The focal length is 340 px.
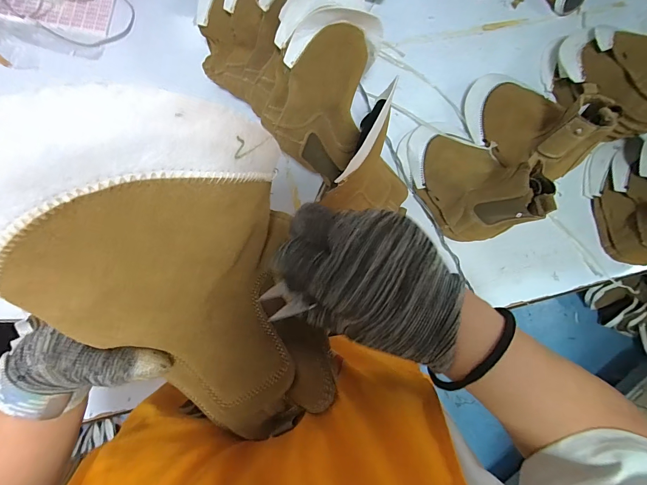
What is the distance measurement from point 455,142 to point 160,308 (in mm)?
628

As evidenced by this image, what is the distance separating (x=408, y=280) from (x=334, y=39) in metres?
0.483

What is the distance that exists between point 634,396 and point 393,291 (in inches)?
72.60

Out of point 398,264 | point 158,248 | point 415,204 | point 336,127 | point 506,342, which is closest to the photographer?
point 158,248

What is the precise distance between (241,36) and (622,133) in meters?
0.746

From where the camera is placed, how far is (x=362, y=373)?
0.856ft

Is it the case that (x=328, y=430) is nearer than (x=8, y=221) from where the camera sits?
No

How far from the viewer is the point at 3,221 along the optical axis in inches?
4.76

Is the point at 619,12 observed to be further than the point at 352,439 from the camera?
Yes

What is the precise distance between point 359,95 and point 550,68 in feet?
1.442

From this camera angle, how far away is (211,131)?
13.7cm

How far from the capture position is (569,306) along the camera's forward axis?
1526 millimetres

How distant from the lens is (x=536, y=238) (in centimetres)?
67.0

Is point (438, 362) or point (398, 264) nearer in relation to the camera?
point (398, 264)

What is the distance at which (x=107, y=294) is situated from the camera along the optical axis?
0.541 feet

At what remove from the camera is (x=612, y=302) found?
152.4 centimetres

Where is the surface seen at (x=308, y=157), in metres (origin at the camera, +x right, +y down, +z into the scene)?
(-0.026, -0.145, 0.576)

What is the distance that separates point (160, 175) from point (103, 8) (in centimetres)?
79.3

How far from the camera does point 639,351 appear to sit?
57.16 inches

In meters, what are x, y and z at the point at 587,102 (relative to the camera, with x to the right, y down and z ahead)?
(0.421, -0.224, 0.540)

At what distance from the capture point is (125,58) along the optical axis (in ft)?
2.196

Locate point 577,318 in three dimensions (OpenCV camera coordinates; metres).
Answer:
(1.134, 0.339, 1.510)

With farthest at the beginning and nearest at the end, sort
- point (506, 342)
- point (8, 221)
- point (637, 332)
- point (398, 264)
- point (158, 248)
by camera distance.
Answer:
point (637, 332), point (506, 342), point (398, 264), point (158, 248), point (8, 221)
